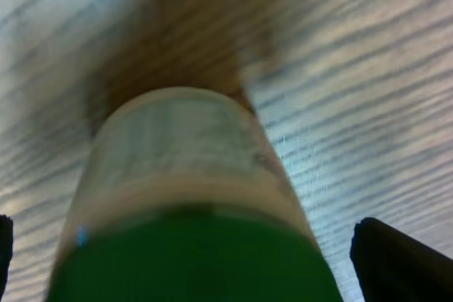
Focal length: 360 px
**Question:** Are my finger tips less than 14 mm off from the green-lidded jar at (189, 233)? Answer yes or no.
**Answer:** no

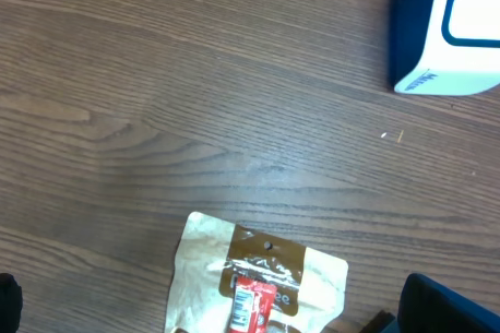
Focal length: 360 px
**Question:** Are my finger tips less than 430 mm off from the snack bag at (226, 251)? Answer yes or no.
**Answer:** yes

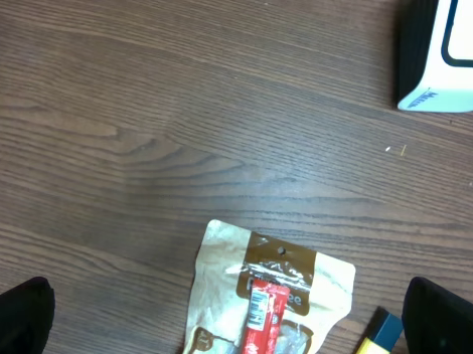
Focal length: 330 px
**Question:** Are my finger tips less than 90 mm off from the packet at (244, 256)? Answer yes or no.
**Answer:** no

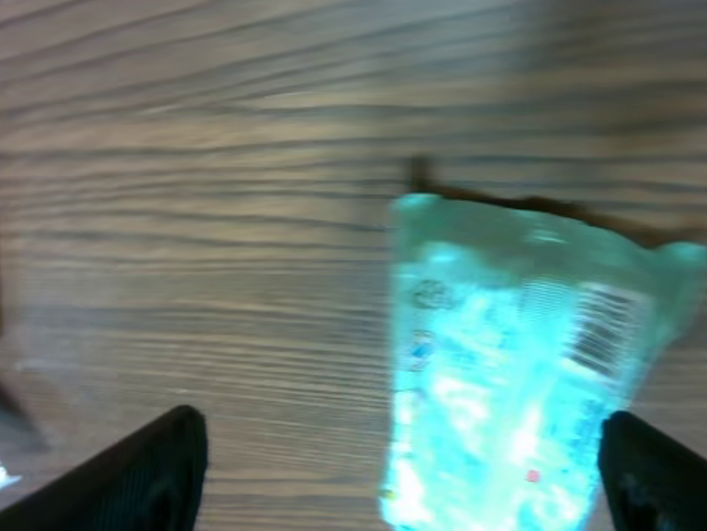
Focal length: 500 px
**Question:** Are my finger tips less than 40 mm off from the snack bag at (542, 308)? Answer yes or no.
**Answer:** no

